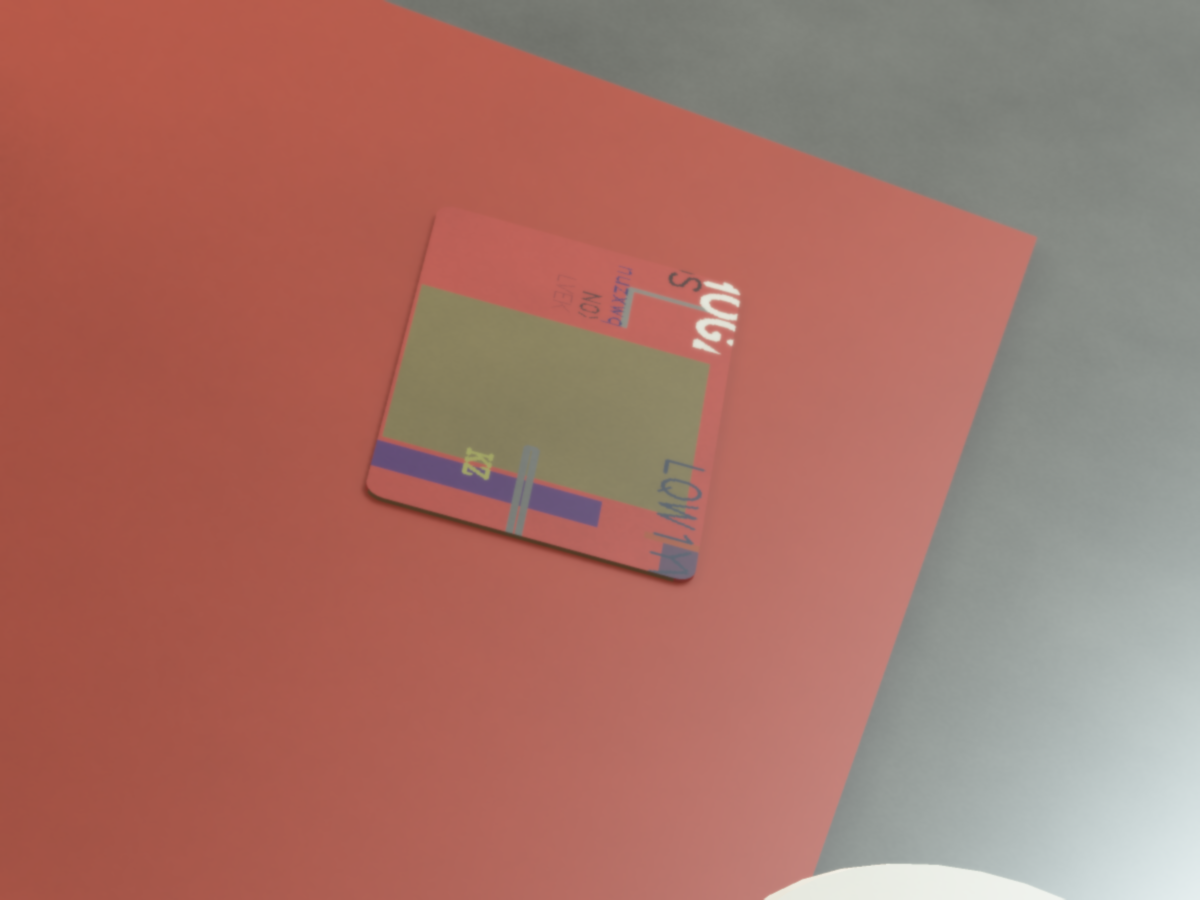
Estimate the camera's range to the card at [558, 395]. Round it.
Approximately 32 inches.
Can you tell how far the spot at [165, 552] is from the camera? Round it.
Approximately 29 inches.
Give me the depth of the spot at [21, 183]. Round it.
Approximately 32 inches.
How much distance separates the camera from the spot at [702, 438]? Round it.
Approximately 32 inches.
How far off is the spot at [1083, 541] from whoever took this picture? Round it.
Approximately 32 inches.
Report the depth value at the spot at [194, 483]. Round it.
Approximately 30 inches.
